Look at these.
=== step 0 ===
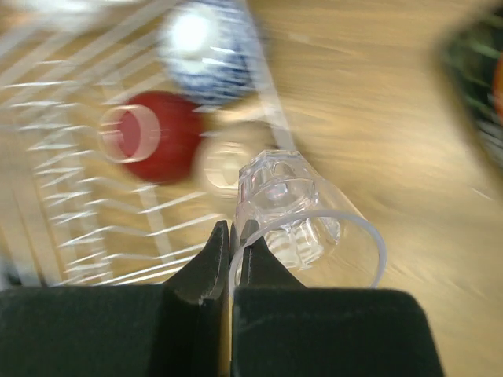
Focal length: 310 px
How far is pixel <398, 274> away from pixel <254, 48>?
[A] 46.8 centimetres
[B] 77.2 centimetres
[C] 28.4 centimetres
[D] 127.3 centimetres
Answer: C
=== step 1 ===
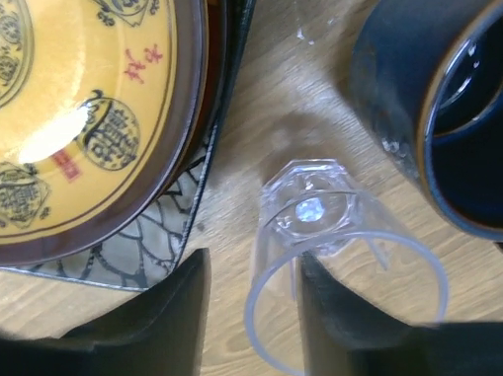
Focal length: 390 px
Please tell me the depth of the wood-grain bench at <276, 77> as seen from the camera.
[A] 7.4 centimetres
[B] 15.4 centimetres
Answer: B
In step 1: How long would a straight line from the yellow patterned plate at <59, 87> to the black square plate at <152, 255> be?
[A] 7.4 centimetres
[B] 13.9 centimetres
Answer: A
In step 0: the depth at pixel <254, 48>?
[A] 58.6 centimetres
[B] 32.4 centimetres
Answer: B
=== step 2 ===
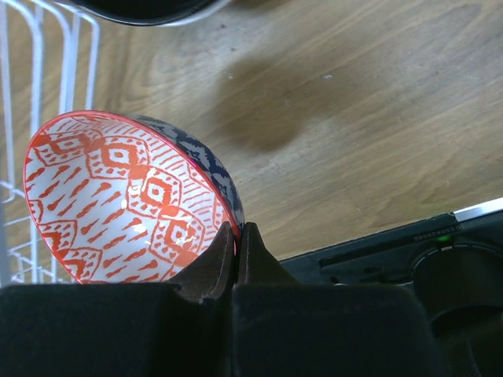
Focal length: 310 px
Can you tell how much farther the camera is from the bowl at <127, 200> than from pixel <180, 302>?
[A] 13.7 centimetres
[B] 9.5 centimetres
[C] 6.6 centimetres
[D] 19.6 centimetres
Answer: A
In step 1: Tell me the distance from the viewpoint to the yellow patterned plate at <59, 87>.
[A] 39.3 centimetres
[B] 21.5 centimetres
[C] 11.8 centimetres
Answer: C
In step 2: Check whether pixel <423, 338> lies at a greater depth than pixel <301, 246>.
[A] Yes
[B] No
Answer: B
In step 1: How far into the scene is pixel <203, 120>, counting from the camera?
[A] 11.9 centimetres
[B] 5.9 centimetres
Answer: A
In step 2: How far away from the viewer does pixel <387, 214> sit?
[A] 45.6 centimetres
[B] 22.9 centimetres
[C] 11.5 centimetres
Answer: B
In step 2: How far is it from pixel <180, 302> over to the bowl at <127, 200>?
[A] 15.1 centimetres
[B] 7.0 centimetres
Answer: A
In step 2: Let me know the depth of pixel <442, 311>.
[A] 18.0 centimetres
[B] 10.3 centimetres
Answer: A
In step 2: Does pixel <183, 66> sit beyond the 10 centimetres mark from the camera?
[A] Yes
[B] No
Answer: A
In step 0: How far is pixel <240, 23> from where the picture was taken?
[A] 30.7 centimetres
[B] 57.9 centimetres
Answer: A
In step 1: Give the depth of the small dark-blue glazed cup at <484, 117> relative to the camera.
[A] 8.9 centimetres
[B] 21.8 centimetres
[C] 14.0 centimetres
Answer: C
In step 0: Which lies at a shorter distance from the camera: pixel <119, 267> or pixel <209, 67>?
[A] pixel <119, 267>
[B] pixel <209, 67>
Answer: B
